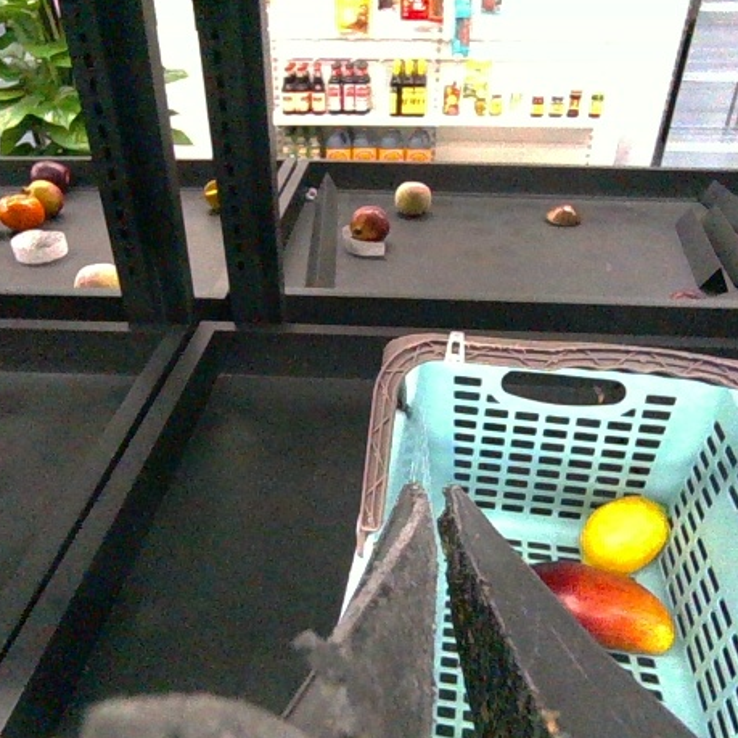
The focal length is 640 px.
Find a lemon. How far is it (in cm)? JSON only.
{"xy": [624, 534], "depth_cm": 55.8}
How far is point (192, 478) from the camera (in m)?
0.712
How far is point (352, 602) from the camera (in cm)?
7.5
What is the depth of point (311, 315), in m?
0.961
